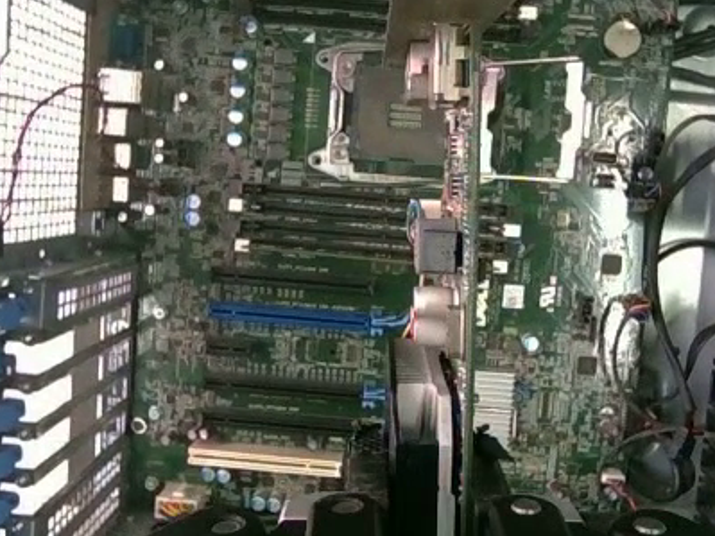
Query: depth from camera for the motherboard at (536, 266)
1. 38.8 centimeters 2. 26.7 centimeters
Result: 1
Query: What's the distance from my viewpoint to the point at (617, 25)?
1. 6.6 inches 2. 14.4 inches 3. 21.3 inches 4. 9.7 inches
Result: 2
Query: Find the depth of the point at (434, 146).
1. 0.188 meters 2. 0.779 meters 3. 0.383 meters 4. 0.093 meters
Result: 3
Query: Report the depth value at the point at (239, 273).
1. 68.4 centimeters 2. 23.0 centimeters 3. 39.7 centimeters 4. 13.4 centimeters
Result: 3
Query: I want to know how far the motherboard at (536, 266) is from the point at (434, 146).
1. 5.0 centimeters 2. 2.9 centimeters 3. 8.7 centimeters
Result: 3
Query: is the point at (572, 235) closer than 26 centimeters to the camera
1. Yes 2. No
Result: 2
